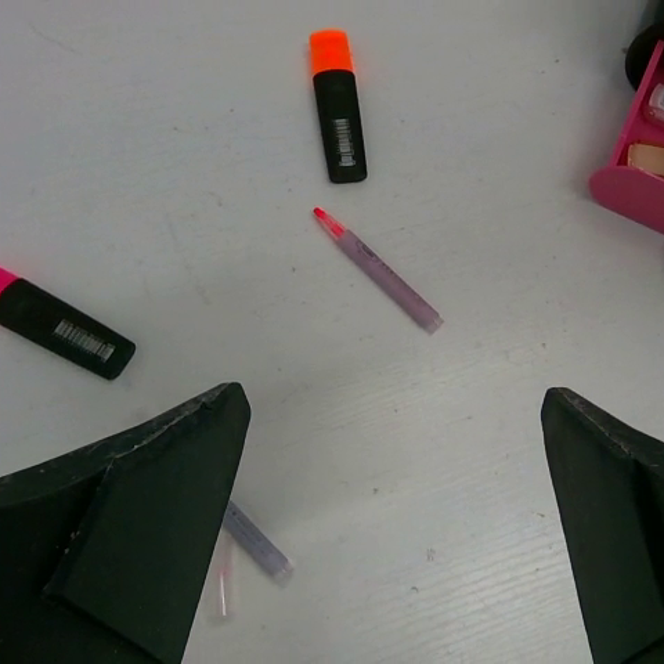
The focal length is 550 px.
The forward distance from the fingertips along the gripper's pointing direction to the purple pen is 15.4 centimeters.
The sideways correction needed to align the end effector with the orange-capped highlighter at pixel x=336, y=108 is 4.4 centimeters to the left.
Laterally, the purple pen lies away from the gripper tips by 1.4 centimeters to the left.
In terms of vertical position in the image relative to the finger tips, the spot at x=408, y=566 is further down.
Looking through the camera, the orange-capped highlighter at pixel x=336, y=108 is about 34.3 centimeters away.
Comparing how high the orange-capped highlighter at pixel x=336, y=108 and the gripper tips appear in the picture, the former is higher.
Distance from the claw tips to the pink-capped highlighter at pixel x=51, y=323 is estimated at 23.7 centimeters.
